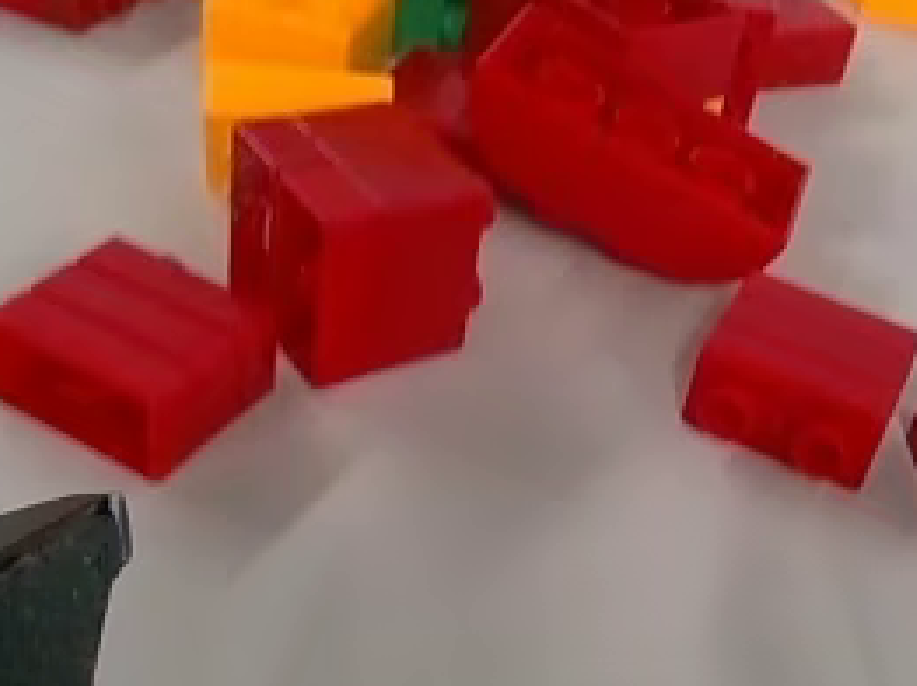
need width of the block seen at column 124, row 348
Give it in cm. A rough figure will do.
=> 4 cm
What depth does the camera see the block seen at column 124, row 348 at, in cm? A rough figure will do.
=> 19 cm
